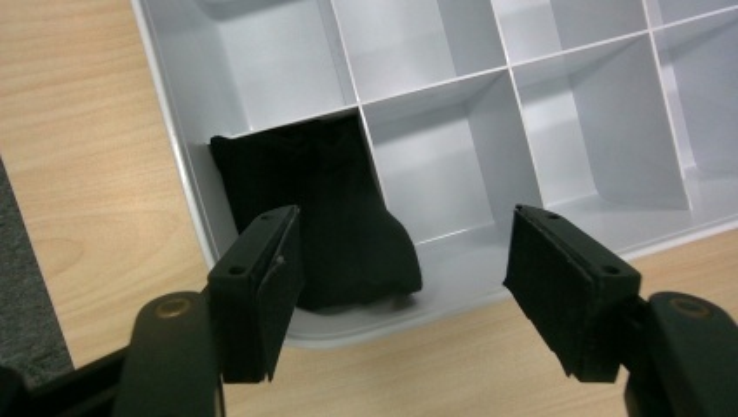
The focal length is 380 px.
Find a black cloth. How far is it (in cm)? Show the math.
Location: (298, 164)
Opposite edges: (287, 127), (348, 303)
Apparent size = √((348 − 287)² + (303 − 127)²) = 186 px
Actual size ≈ 7.1 cm
Depth = focal length × actual size / apparent size = 380 × 7.1 / 186 = 14.5 cm
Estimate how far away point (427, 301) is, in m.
0.136
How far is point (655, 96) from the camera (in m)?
0.159
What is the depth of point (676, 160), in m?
0.157
